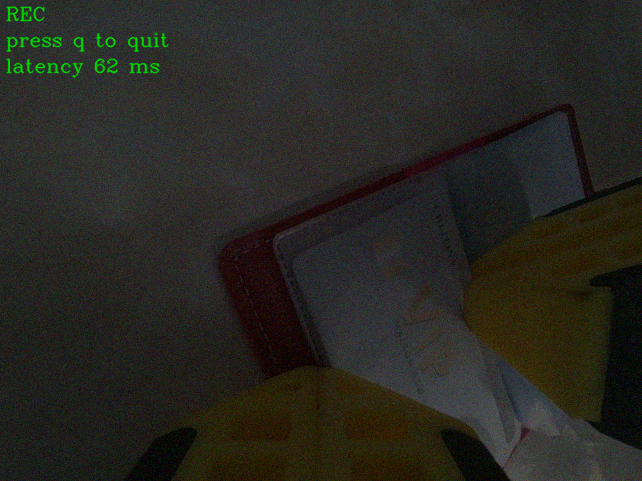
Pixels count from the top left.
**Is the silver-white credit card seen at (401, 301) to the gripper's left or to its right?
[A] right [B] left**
A

